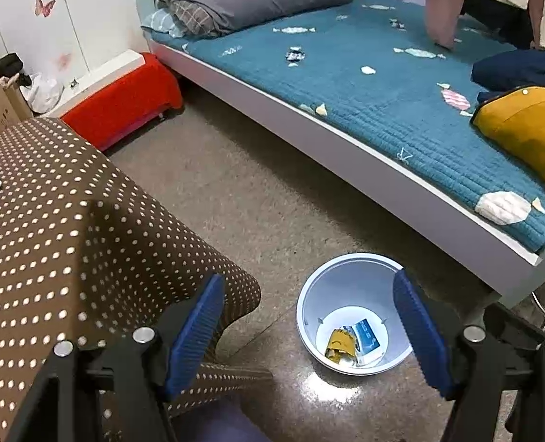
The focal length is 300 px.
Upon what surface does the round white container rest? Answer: On the floor
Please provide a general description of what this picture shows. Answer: The picture shows a room viewed from between two gripper fingers, with a polka-dot-covered table on the left, a bed with patterned teal bedding on the right, and a round white container holding small packets on the floor between them.
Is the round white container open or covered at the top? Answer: The round white container is open at the top.
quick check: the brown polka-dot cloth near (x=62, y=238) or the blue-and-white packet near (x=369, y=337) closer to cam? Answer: Closer: the brown polka-dot cloth
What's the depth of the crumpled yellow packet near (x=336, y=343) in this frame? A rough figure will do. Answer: Its depth is about 66 cm.
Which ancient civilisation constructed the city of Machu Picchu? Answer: The Inca civilisation constructed Machu Picchu.
